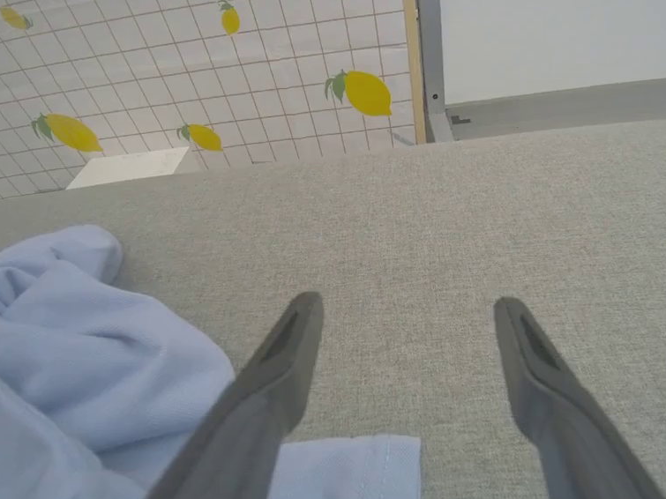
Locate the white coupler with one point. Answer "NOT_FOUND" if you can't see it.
NOT_FOUND

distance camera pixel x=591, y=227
0.235 m

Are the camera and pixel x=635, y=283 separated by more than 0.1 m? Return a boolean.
True

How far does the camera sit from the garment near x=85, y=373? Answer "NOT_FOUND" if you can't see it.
0.184 m

